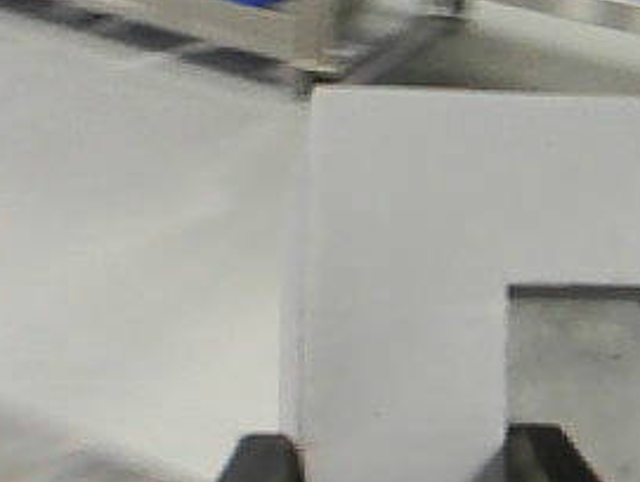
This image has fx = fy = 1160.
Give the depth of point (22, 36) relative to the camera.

Its depth is about 290 cm.

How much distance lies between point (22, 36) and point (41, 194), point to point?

I'd say 81 cm.

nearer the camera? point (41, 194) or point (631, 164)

Point (631, 164) is nearer the lens.

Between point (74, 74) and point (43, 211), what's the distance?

The distance is about 63 cm.

